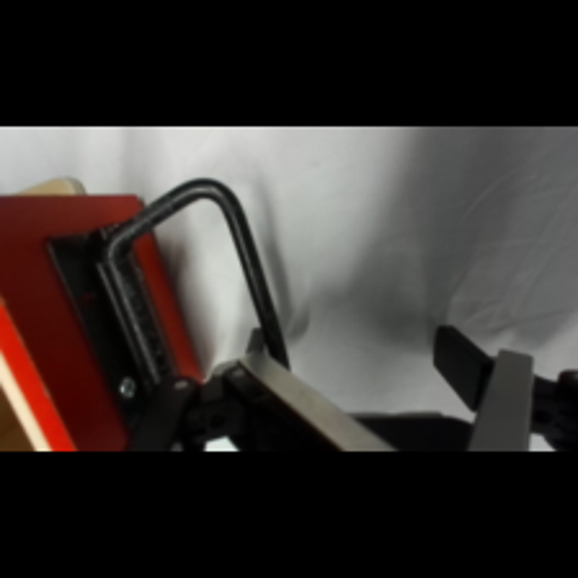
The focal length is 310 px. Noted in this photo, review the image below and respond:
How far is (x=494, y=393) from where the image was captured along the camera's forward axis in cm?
8.6

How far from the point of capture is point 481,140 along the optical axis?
12.8 centimetres

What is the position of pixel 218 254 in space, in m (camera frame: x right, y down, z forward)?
(-0.039, -0.021, 0.168)

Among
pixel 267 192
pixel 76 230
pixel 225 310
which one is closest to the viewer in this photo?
pixel 76 230

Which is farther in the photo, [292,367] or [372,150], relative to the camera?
[292,367]

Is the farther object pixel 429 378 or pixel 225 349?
pixel 225 349

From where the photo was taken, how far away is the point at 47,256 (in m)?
0.110

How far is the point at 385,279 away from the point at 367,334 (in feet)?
0.099

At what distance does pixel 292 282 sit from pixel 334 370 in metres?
0.054

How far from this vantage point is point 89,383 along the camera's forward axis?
11.4 centimetres

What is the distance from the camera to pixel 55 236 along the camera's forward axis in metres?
0.114

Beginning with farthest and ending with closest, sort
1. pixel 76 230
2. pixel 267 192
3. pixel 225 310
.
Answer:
1. pixel 225 310
2. pixel 267 192
3. pixel 76 230

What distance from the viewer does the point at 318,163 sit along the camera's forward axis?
144mm

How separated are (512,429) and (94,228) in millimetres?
157

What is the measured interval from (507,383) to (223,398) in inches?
3.40

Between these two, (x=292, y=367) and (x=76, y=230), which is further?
(x=292, y=367)

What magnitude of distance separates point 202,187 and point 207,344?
0.327 ft

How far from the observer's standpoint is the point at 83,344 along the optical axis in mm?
115

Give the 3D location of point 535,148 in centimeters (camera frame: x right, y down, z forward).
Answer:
(9.9, -5.8, 12.5)

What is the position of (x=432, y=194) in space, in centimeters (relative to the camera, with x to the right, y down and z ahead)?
(6.3, -4.4, 13.8)

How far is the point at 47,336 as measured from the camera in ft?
0.341

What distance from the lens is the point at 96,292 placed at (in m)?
0.124

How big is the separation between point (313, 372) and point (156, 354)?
0.085 m
